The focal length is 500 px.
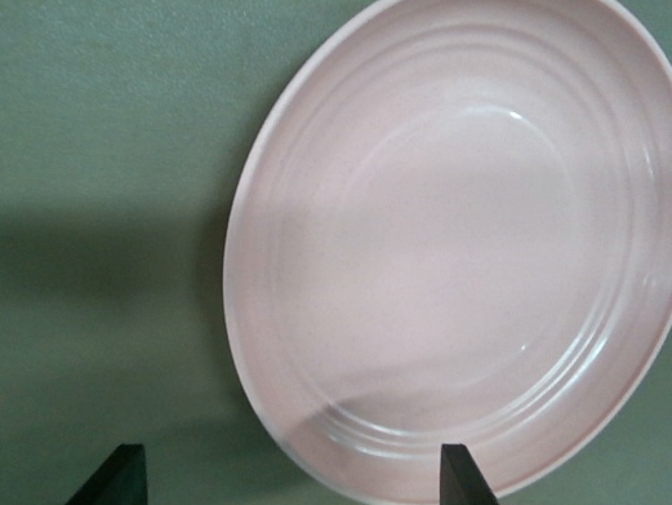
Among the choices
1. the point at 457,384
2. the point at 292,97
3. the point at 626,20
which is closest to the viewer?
the point at 292,97

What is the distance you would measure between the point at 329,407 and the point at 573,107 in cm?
15.1

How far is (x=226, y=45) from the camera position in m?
0.155

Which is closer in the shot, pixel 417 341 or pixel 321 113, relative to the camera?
pixel 321 113

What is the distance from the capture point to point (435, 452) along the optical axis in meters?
0.207

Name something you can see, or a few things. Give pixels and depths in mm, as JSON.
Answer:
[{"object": "pink plate", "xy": [463, 234], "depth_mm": 197}]

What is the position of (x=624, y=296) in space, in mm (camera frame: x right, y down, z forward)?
(129, 20, 223)

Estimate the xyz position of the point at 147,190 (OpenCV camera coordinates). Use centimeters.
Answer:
(-5.9, -1.9, 15.5)

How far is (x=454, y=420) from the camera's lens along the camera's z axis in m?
0.212

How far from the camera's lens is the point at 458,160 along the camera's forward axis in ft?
0.623

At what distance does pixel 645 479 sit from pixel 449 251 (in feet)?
0.650

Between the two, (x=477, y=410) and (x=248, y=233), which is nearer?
(x=248, y=233)

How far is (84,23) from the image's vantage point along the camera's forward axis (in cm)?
14.1

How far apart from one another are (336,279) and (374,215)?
27 millimetres

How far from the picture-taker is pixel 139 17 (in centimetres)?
14.5

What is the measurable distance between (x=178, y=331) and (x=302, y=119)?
0.081 metres

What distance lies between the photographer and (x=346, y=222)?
17.8 cm

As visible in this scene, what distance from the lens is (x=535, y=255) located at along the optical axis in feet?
0.697
